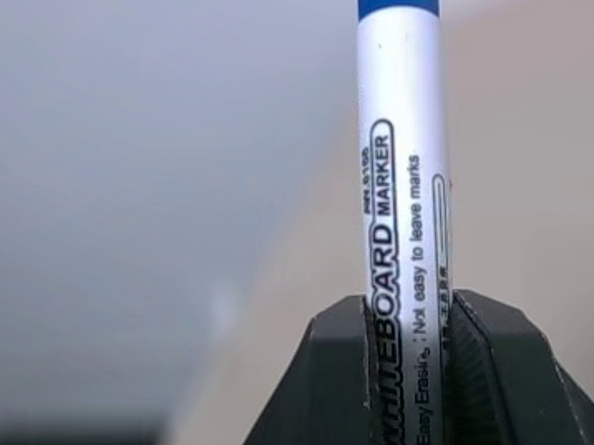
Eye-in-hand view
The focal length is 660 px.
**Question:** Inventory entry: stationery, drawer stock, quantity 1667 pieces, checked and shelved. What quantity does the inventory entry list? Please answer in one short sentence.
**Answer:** The entry lists 1667 pieces.

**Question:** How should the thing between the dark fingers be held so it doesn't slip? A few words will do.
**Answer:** Grip the barrel gently but firmly

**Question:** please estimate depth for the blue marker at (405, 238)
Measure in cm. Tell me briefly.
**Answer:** It's roughly 9.1 cm from the lens.

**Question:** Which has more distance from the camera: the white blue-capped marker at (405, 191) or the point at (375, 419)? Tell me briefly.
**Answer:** It's the white blue-capped marker at (405, 191).

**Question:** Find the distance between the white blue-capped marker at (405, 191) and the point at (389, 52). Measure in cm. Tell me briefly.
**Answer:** roughly 2.0 cm

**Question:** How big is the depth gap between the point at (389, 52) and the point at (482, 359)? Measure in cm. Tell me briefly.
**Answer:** Roughly 2.2 cm farther from the camera.

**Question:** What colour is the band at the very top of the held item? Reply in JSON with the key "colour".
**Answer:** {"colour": "blue"}

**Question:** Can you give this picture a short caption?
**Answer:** Whiteboard marker held in a gripper

